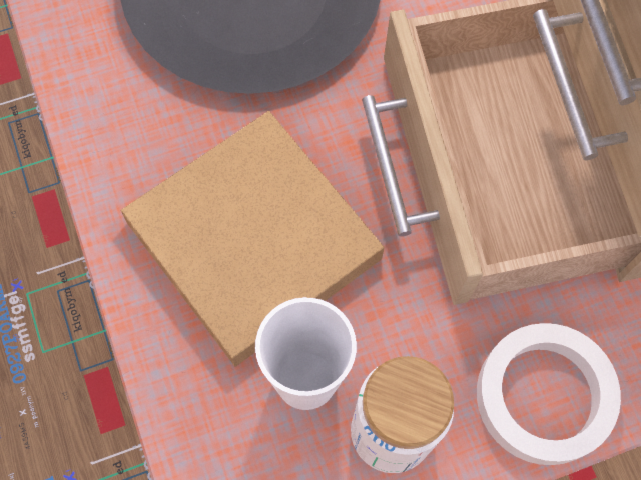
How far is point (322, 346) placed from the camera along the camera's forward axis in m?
0.73

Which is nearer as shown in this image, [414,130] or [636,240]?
[636,240]

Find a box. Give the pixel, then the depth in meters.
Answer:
[251,233], 0.758 meters

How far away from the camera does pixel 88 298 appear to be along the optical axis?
1518mm

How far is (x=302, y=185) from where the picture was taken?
2.538 feet

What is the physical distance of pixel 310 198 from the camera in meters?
0.77

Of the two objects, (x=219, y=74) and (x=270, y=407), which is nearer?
(x=270, y=407)

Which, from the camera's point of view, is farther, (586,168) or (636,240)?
(586,168)

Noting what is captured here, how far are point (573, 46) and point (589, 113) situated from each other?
9.7 cm

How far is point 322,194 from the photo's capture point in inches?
30.35

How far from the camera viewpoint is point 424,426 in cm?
60.3

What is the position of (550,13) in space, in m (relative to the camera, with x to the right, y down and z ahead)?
(0.199, -0.196, 0.814)

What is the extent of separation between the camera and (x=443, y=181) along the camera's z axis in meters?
0.72

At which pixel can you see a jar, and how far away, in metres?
(402, 414), 0.606 metres

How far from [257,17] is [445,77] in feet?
0.59

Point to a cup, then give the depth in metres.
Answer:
(305, 351), 0.750 metres

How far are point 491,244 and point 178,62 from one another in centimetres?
31.4

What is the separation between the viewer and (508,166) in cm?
80.6

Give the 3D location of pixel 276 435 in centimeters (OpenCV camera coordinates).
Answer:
(-3.4, 15.3, 73.4)

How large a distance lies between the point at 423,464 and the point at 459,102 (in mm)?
314
